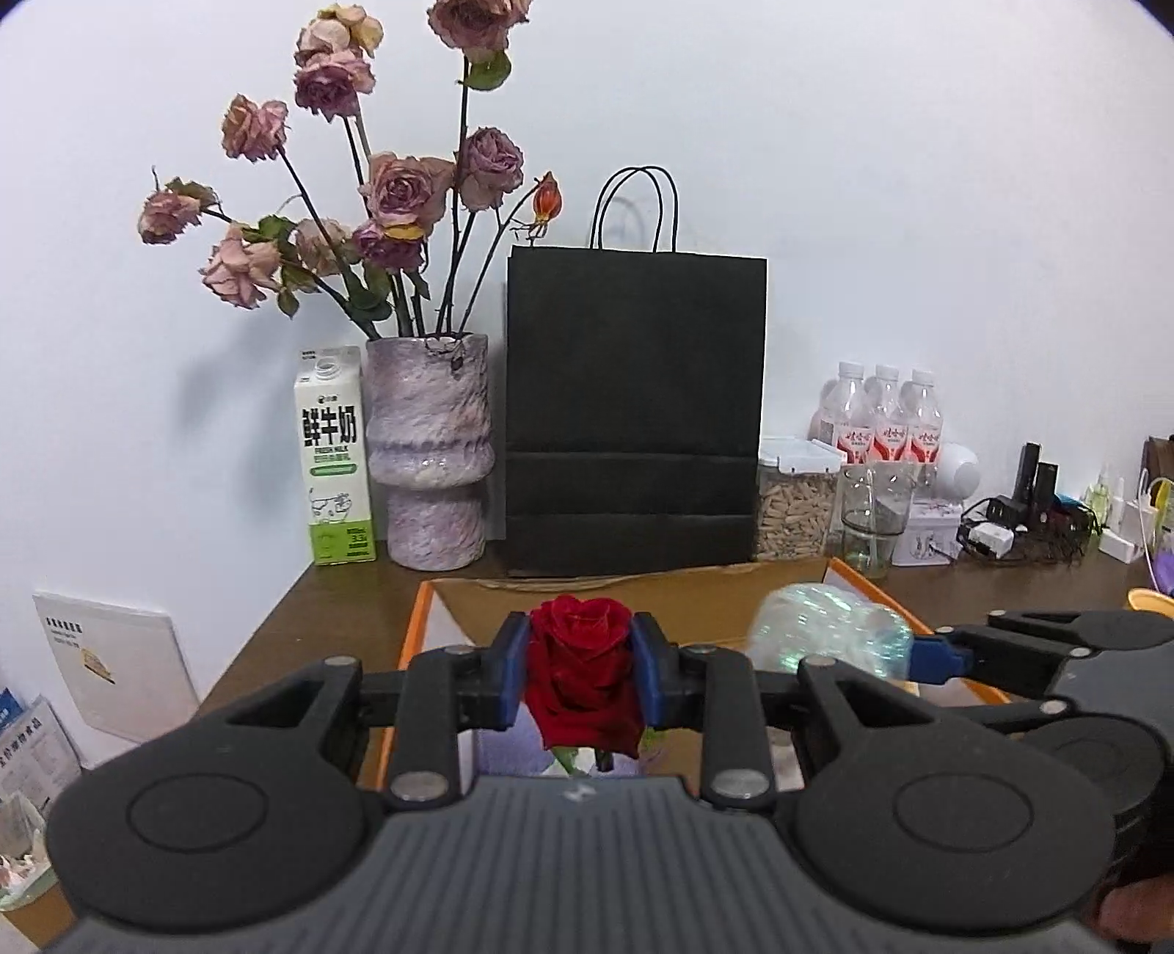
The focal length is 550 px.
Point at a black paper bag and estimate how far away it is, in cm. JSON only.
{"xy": [634, 410], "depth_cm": 53.2}
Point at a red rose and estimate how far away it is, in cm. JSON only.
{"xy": [582, 672], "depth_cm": 13.3}
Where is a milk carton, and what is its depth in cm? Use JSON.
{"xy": [334, 456], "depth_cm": 53.8}
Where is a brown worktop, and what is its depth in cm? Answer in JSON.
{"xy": [308, 630], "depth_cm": 43.8}
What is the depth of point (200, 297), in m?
0.564
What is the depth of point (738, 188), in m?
0.569
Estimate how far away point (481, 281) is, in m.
0.585
